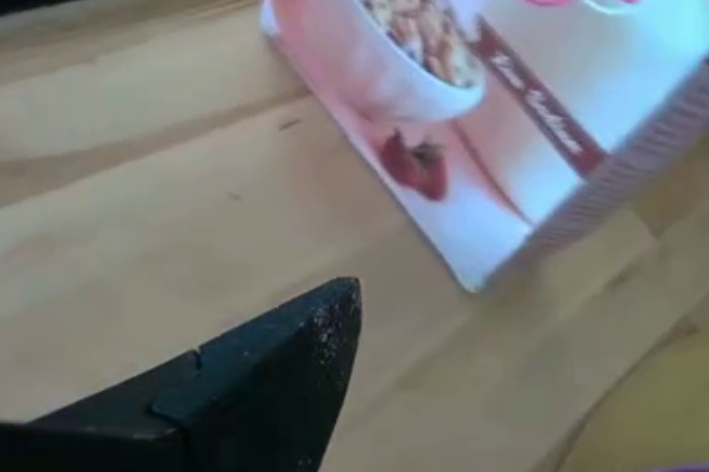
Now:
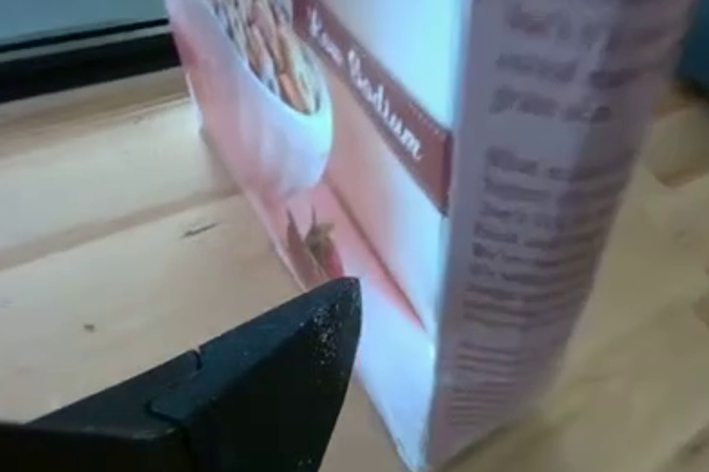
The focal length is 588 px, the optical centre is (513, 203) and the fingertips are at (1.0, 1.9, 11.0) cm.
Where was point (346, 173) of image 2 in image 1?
[477, 125]
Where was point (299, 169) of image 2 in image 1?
[421, 109]
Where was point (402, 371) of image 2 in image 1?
[486, 235]
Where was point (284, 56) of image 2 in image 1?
[442, 49]
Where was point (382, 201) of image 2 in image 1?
[511, 148]
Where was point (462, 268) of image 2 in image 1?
[578, 199]
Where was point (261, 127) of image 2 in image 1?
[382, 72]
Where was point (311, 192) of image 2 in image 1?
[430, 124]
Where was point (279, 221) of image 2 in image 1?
[376, 130]
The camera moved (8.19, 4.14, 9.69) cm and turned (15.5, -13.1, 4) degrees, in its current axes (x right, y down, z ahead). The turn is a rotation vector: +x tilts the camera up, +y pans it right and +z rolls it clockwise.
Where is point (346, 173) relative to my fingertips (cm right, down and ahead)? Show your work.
Match in image 1: (477, 125)
Lens distortion: small
With the camera's turn undone = (477, 125) rotated by (-15.5, 13.1, -4) degrees = (613, 284)
Disparity in x = 613 - 346 = 267 px
Pixels from centre = 613 - 513 = 100 px
Depth = (focal length · move right - pixels from centre · move ahead) / disparity = (588 · 8.19 - 100 · 9.69) / 267 = (4815.72 - 969) / 267 = 3846.72 / 267 = 14.4 cm
Right of the camera = (x - centre x) · depth / focal length = (346 - 513) · 14.4 / 588 = -4.1 cm
Down from the camera = (y - centre y) · depth / focal length = (173 - 203) · 14.4 / 588 = -0.7 cm
Offset = (right, down, depth) - fingertips = (-4.1, -0.7, 14.4) - (1.0, 1.9, 11.0) = (-5.1, -2.6, 3.4) cm
Is that point where the fingertips would close? no
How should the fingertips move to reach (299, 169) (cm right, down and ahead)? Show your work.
Match in image 1: (421, 109)
Lens distortion: small
With the camera's turn undone = (421, 109) rotated by (-15.5, 13.1, -4) degrees = (556, 272)
Disparity in x = 556 - 299 = 257 px
Pixels from centre = 556 - 513 = 43 px
Depth = (focal length · move right - pixels from centre · move ahead) / disparity = (588 · 8.19 - 43 · 9.69) / 257 = (4815.72 - 416.67) / 257 = 4399.05 / 257 = 17.1 cm
Right of the camera = (x - centre x) · depth / focal length = (299 - 513) · 17.1 / 588 = -6.2 cm
Down from the camera = (y - centre y) · depth / focal length = (169 - 203) · 17.1 / 588 = -1.0 cm
Offset = (right, down, depth) - fingertips = (-6.2, -1.0, 17.1) - (1.0, 1.9, 11.0) = (-7.2, -2.9, 6.1) cm
Is that point where the fingertips would close? no
